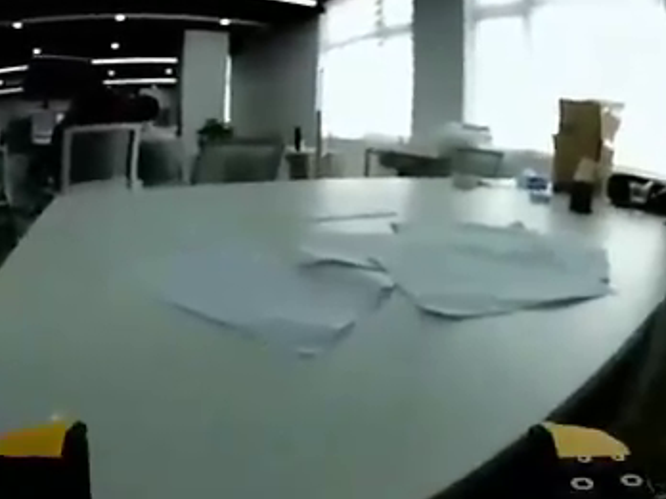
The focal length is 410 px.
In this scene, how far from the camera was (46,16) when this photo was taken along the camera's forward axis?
3.534 metres

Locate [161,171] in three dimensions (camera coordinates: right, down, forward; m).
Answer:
(-0.926, -0.427, 2.021)

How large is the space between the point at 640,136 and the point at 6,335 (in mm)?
2801

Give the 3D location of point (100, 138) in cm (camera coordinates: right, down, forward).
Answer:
(-116.5, -56.1, 173.5)

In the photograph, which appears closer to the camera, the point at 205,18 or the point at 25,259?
the point at 25,259

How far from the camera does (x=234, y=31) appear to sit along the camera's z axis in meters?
5.734

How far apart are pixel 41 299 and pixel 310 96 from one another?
5.065 meters

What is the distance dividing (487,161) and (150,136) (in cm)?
199.2

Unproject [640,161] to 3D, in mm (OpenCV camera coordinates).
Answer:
(1886, -515, 1885)

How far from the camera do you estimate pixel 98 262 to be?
0.460 m

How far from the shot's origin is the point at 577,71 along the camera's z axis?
215.0 centimetres

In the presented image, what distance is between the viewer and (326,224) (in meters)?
0.714

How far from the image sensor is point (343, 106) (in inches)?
174.88

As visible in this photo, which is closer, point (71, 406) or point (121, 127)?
point (71, 406)

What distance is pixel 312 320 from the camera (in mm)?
354

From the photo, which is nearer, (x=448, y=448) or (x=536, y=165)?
(x=448, y=448)

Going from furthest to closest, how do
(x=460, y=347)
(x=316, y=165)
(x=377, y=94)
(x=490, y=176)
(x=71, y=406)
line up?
1. (x=377, y=94)
2. (x=316, y=165)
3. (x=490, y=176)
4. (x=460, y=347)
5. (x=71, y=406)

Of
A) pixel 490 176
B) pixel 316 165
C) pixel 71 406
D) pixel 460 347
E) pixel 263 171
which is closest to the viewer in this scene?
pixel 71 406

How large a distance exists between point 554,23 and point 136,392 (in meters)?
3.091

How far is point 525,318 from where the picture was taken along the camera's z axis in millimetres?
372

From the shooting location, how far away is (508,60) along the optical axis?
2604mm

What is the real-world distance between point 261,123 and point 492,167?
14.874 feet

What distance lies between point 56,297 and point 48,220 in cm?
44.7
